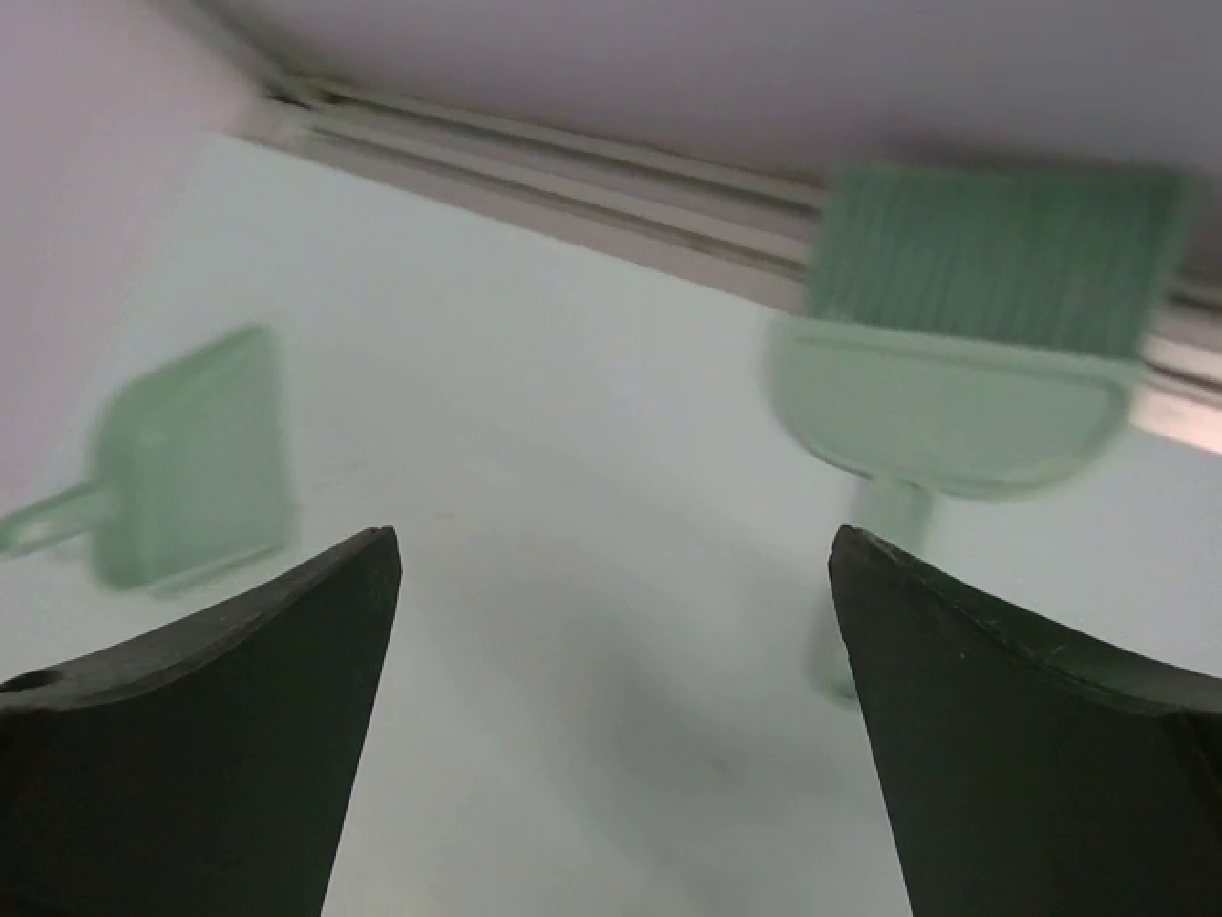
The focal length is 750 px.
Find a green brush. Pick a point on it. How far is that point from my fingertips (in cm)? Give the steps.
Where the fingertips would meet: at (603, 536), depth ≈ 14.9 cm
Green brush: at (974, 363), depth ≈ 26.4 cm
Ahead = object depth - fingertip depth = 26.4 - 14.9 = 11.5 cm
Right of the fingertips ≈ 13.2 cm
Down from the fingertips ≈ -4.8 cm
Distance = sqrt(ahead^2 + right^2 + down^2) = sqrt(11.5^2 + 13.2^2 + (-4.8)^2) = 18.2 cm
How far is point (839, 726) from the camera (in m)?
0.249
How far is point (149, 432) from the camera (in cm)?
47.6
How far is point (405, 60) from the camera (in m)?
0.407
